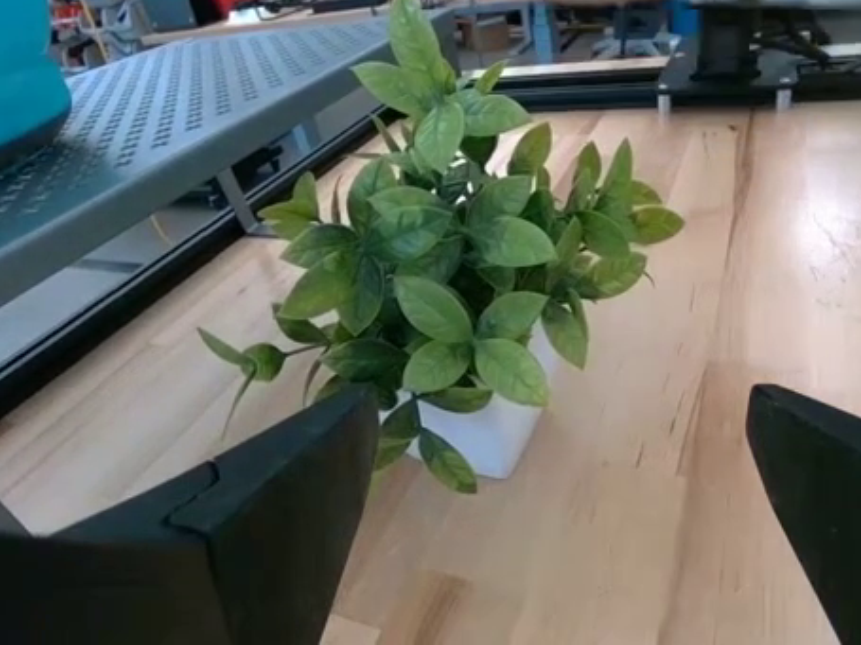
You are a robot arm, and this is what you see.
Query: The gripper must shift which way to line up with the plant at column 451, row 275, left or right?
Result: left
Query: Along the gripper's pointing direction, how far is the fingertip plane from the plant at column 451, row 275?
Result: 8.1 centimeters
